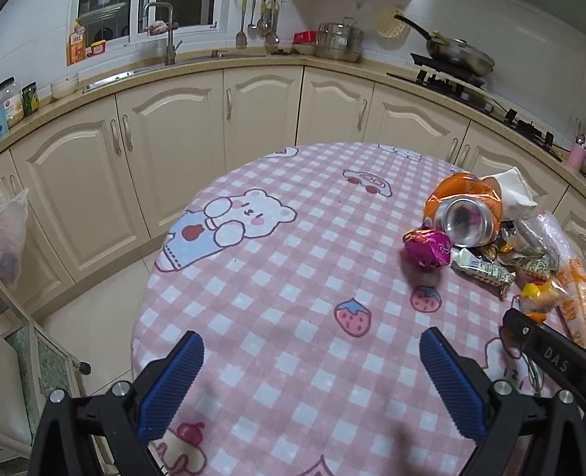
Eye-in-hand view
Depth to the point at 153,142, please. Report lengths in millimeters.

846

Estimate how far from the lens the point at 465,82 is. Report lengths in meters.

0.740

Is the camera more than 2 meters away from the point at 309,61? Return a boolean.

False

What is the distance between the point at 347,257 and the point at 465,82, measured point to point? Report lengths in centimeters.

103.8

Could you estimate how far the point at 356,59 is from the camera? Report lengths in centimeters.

131.7

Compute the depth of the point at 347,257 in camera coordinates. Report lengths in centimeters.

21.5

